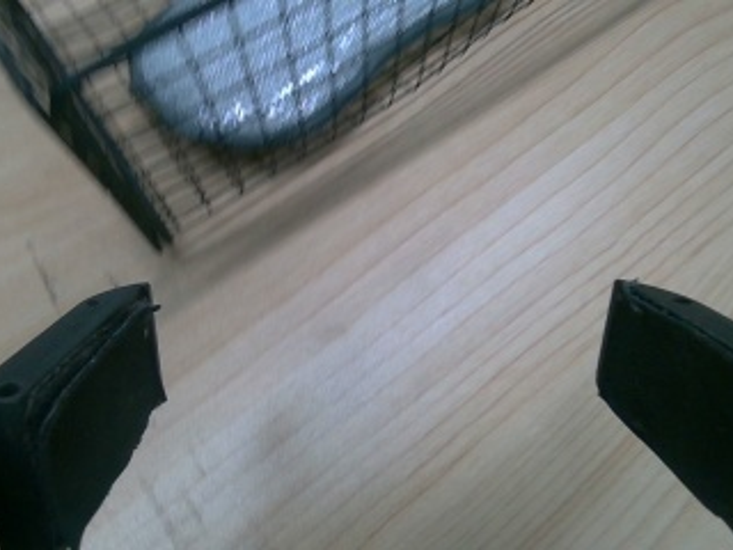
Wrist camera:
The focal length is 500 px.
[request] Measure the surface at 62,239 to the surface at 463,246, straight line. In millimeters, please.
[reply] 149 mm.
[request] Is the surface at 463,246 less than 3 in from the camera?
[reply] Nope.
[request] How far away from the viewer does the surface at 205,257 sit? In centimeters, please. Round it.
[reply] 18 cm.
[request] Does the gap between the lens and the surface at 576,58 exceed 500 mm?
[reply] Nope.
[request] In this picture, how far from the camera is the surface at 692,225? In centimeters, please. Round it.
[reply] 19 cm.
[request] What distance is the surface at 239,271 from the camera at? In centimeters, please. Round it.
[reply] 17 cm.
